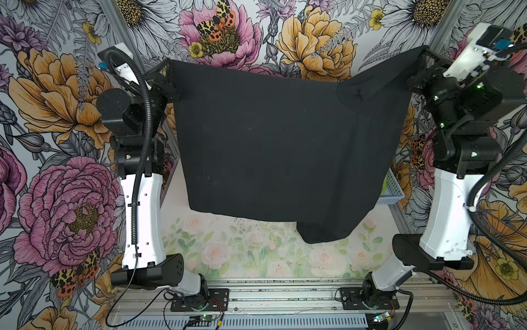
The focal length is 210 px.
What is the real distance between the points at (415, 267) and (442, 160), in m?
0.240
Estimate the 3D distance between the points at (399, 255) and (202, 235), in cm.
73.7
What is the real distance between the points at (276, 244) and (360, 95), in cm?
65.4
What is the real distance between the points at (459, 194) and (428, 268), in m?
0.158
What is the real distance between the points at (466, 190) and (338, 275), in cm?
58.4
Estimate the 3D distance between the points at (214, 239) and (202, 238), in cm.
5.1
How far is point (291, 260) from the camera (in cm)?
84.7
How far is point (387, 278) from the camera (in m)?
0.597
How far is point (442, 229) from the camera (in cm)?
41.0
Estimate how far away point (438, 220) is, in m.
0.420
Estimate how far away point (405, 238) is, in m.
0.503
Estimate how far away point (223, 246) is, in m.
0.882
